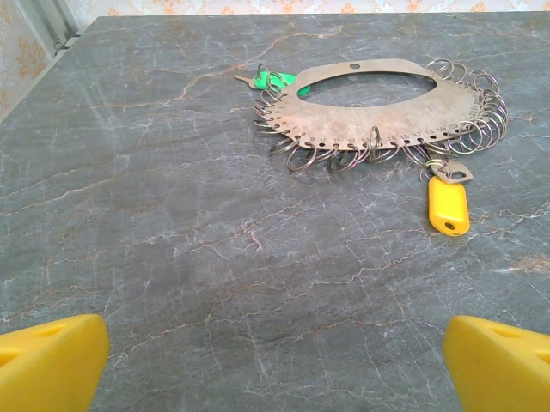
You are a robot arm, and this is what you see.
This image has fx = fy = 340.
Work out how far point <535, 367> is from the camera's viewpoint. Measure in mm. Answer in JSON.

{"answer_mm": 64}

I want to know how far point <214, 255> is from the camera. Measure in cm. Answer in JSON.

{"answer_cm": 19.2}

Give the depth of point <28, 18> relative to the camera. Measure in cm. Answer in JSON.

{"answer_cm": 39.1}

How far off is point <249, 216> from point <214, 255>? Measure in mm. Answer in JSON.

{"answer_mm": 33}

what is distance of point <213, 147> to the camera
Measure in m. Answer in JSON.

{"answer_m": 0.249}

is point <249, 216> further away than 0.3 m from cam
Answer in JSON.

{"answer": false}

